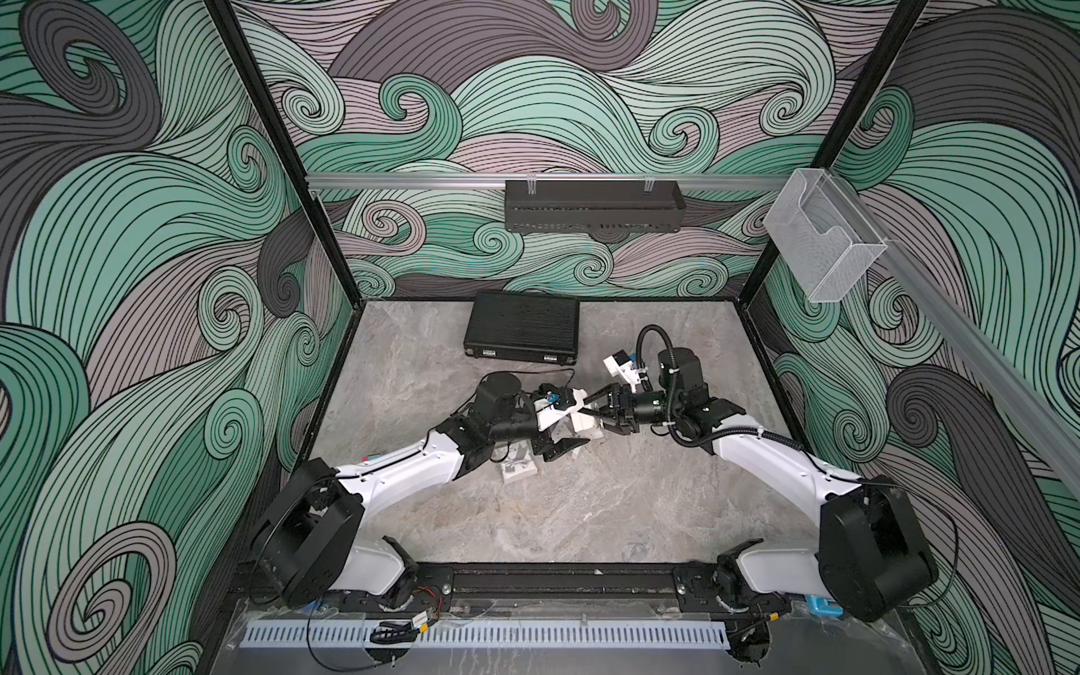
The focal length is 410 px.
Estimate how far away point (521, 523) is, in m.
0.829
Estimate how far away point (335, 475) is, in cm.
46.4
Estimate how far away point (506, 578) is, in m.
0.777
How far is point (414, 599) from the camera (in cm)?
73.2
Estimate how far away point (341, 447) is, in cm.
93.6
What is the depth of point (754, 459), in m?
0.544
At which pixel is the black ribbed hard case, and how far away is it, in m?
(556, 318), 1.150 m
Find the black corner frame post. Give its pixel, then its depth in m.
(352, 295), 1.237 m
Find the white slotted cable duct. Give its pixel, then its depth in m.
(479, 635), 0.708 m
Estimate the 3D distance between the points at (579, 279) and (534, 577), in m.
0.789
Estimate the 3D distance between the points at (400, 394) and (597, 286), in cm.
64.8
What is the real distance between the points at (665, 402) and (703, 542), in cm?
32.5
